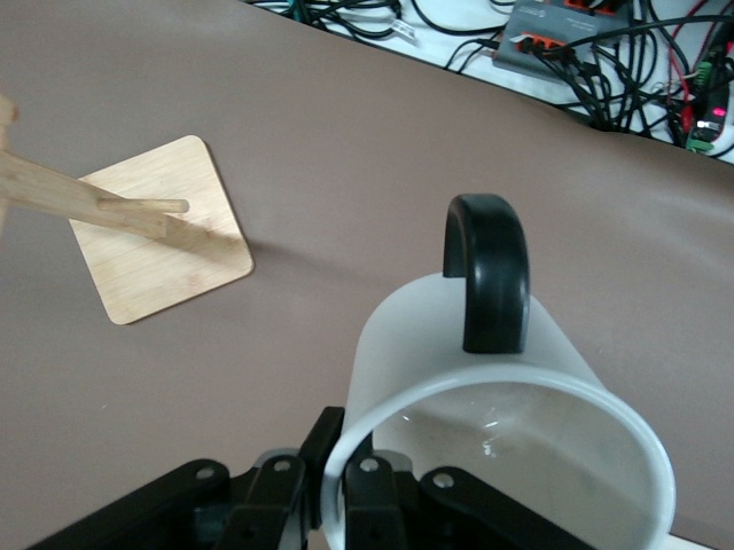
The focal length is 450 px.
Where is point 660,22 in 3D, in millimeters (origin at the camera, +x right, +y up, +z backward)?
(315, 281, -481)

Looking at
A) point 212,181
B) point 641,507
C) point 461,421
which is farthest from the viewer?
point 212,181

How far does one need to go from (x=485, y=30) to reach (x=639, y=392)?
44.9 cm

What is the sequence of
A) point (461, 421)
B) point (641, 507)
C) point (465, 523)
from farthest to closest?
point (461, 421) > point (641, 507) > point (465, 523)

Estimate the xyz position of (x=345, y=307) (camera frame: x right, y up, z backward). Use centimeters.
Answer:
(-2.7, -3.0, -48.5)

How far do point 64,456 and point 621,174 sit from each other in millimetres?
683

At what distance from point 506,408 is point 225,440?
0.37 meters

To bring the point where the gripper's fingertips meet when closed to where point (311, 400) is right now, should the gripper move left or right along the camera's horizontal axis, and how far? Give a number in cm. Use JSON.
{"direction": "left", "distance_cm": 5.4}

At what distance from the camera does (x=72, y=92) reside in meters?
0.48

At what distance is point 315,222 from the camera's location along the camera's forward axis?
0.48m

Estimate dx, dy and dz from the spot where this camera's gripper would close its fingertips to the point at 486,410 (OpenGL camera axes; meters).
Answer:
(0.063, 0.003, -0.037)

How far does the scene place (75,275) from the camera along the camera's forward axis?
472 mm

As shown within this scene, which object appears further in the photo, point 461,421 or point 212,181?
point 212,181

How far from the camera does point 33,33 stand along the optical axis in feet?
1.56

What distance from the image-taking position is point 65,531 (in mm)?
91

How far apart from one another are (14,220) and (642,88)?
0.71 metres

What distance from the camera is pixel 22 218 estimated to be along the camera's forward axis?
47.1cm

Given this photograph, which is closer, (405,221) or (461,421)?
(461,421)

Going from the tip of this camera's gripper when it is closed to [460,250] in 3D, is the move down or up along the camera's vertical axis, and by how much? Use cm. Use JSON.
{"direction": "up", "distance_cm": 7.3}

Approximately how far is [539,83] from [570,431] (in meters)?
0.46

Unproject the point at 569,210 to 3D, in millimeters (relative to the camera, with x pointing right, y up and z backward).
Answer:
(224, 78, -499)

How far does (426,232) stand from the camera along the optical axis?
49.1 centimetres

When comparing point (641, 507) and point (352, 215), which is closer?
point (641, 507)

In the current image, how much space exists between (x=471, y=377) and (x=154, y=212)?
404 millimetres

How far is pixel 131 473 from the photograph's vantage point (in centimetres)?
47.0

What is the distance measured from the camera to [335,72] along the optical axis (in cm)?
48.9

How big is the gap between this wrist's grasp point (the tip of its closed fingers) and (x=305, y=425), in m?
0.34
